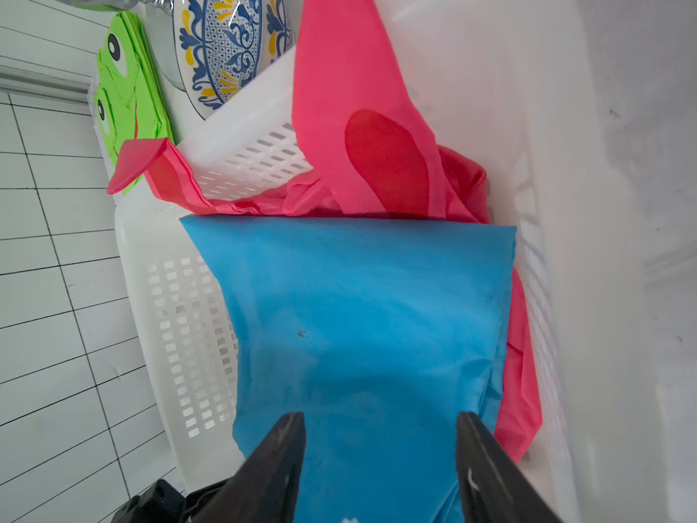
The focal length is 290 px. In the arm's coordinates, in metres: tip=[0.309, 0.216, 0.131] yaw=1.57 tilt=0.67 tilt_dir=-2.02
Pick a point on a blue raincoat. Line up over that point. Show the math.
Blue raincoat: pixel (361, 317)
Where the gripper would land: (453, 353)
Gap right in the image ≈ -0.047 m
Gap up in the image ≈ 0.010 m
Image right, in the arm's axes = (cos(yaw), sin(yaw)) = (cos(1.57), sin(1.57)) = (0.001, 1.000)
Image up, in the arm's axes = (-sin(yaw), cos(yaw)) = (-1.000, 0.001)
Move = gap right × image right + gap up × image up = -0.047 × (0.001, 1.000) + 0.010 × (-1.000, 0.001) = (-0.010, -0.047) m
New position = tip + move = (0.309, 0.216) + (-0.010, -0.047) = (0.299, 0.169) m
Length of the move = √((-0.010)² + (-0.047)²) = 0.048 m
Lined up already (within 0.02 m)? 0.048 ≥ 0.02, so no
